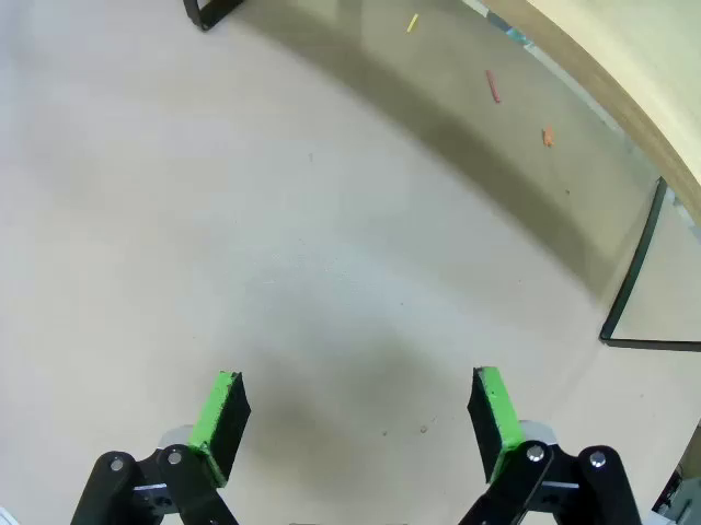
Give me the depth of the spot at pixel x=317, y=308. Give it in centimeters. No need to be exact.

24 cm

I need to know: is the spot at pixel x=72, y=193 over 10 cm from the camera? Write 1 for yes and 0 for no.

1

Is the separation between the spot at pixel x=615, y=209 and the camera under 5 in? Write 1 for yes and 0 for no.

0

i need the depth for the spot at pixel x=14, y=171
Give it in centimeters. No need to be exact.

22 cm

